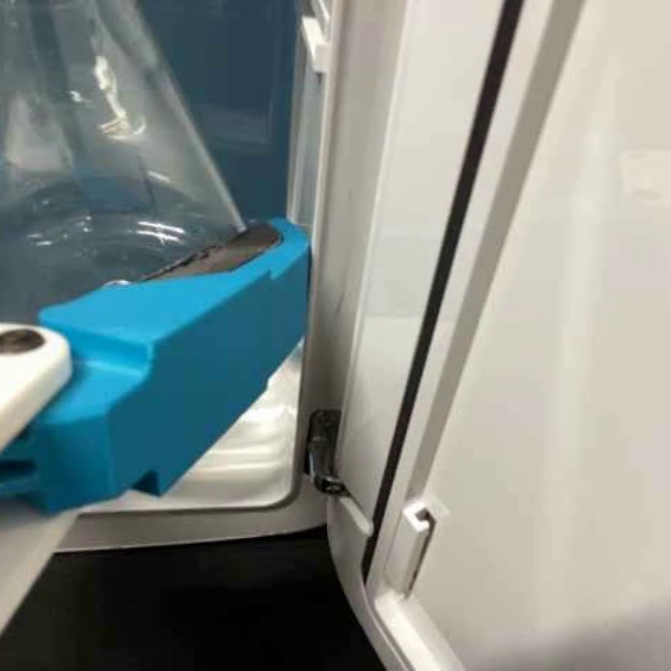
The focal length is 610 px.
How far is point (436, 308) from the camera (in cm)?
13.7
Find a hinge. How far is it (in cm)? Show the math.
Position in the image: (323, 420)
Opposite edges: (321, 410), (327, 493)
Size in pixels = √((327 − 321)² + (493 − 410)²) = 83 px
True size ≈ 2.8 cm
Distance = focal length × true size ÷ size in pixels = 610 × 2.8 ÷ 83 = 20.6 cm
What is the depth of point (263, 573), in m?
0.240
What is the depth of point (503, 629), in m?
0.156
